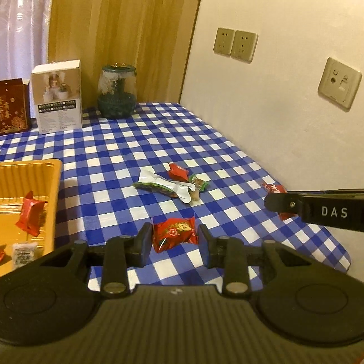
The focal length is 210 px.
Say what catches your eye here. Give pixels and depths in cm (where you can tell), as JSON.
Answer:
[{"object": "yellow tray", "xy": [13, 168], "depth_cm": 28.5}, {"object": "white box", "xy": [58, 97], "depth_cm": 44.7}, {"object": "glass jar", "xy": [117, 94]}, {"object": "red flower-print candy", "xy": [174, 231], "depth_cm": 15.0}, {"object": "red box", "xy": [10, 109], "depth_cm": 41.1}]

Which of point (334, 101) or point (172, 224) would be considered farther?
point (334, 101)

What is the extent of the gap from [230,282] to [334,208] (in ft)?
0.316

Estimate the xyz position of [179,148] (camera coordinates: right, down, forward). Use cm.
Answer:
(-0.7, -8.7, 53.9)

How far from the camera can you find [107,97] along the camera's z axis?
55.3 cm

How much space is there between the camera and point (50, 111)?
460mm

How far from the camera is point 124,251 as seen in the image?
94mm

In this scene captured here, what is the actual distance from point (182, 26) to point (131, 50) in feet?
0.693

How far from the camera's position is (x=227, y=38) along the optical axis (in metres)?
0.519

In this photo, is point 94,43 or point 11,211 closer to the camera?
point 11,211

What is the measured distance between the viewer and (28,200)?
262 millimetres

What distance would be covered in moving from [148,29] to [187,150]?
451mm

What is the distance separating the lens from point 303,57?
35.3cm

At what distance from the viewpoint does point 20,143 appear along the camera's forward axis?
16.96 inches

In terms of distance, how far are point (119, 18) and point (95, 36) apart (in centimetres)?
9.8

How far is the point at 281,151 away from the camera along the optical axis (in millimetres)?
479

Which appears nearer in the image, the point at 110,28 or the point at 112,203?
the point at 112,203

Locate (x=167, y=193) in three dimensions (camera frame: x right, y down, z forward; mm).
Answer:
(-26, 22, 395)
